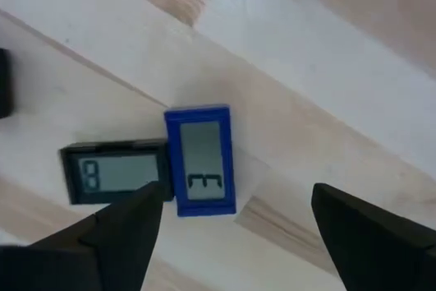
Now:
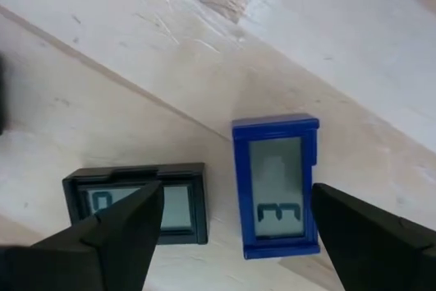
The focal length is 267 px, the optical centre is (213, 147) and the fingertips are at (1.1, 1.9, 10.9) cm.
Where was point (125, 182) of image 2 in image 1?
[108, 152]
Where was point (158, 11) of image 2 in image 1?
[133, 16]
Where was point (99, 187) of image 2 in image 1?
[88, 156]
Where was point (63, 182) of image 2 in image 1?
[59, 152]
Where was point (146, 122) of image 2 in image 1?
[124, 105]
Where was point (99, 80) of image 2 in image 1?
[87, 72]
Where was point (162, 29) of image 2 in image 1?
[136, 30]
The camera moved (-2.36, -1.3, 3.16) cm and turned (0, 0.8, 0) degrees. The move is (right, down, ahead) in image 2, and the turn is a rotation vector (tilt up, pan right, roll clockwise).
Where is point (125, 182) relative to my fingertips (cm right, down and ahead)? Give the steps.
Same point in image 1: (108, 152)
Lens distortion: small
With the camera's turn undone = (108, 152) rotated by (0, -0.8, 0) degrees = (104, 152)
Parallax in y = 152 - 182 = -30 px
Pixels from centre = 152 - 147 = 5 px
Depth = (focal length · move down - pixels from centre · move ahead) / parallax = (267 · (-1.3) - 5 · 3.16) / (-30) = (-347.1 - 15.8) / (-30) = -362.9 / (-30) = 12.1 cm
Right of the camera = (x - centre x) · depth / focal length = (125 - 213) · 12.1 / 267 = -4.0 cm
Down from the camera = (y - centre y) · depth / focal length = (182 - 147) · 12.1 / 267 = 1.6 cm
Offset = (right, down, depth) - fingertips = (-4.0, 1.6, 12.1) - (1.1, 1.9, 10.9) = (-5.1, -0.3, 1.2) cm
Between the fingers? no
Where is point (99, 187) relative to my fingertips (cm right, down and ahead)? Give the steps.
Same point in image 1: (88, 156)
Lens distortion: small
With the camera's turn undone = (88, 156) rotated by (0, -0.8, 0) degrees = (83, 156)
Parallax in y = 156 - 187 = -31 px
Pixels from centre = 156 - 147 = 9 px
Depth = (focal length · move down - pixels from centre · move ahead) / parallax = (267 · (-1.3) - 9 · 3.16) / (-31) = (-347.1 - 28.44) / (-31) = -375.54 / (-31) = 12.1 cm
Right of the camera = (x - centre x) · depth / focal length = (99 - 213) · 12.1 / 267 = -5.2 cm
Down from the camera = (y - centre y) · depth / focal length = (187 - 147) · 12.1 / 267 = 1.8 cm
Offset = (right, down, depth) - fingertips = (-5.2, 1.8, 12.1) - (1.1, 1.9, 10.9) = (-6.3, -0.1, 1.2) cm
Between the fingers? no
